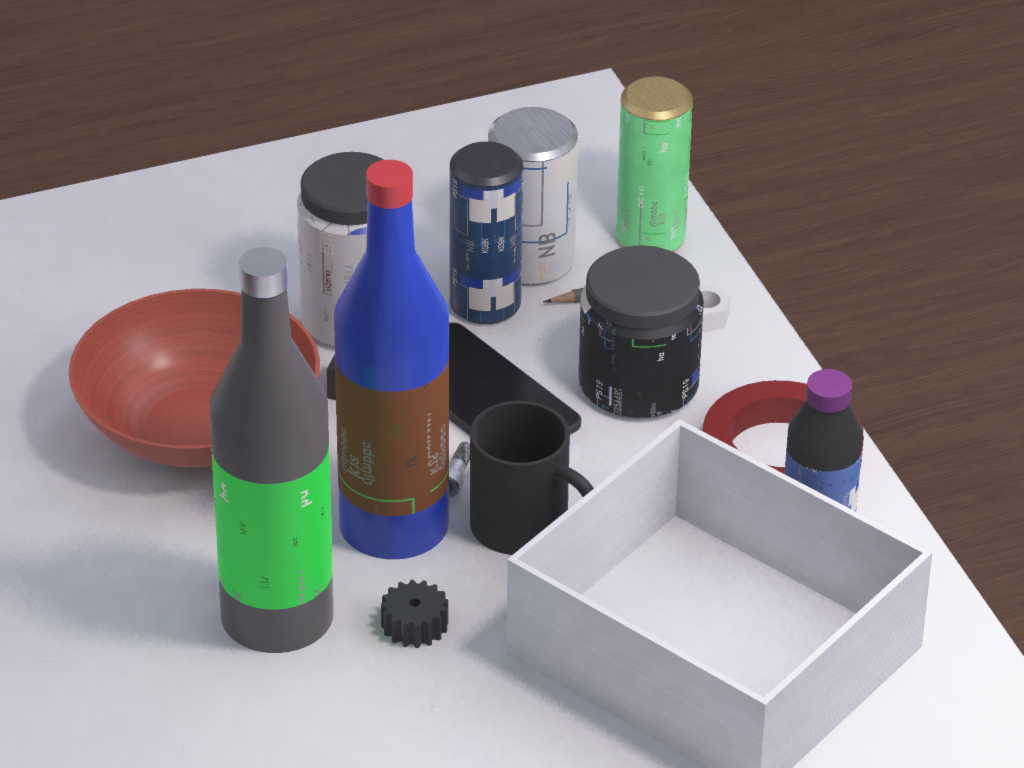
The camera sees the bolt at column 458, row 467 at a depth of 2.64 m.
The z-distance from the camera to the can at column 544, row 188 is 2.76 m.
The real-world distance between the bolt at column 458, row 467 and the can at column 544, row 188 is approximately 0.24 m.
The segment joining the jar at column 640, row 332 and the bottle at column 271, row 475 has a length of 0.35 m.
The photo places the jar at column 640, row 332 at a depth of 2.65 m.
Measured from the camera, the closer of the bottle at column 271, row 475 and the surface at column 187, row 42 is the bottle at column 271, row 475.
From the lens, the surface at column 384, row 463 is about 2.53 m away.
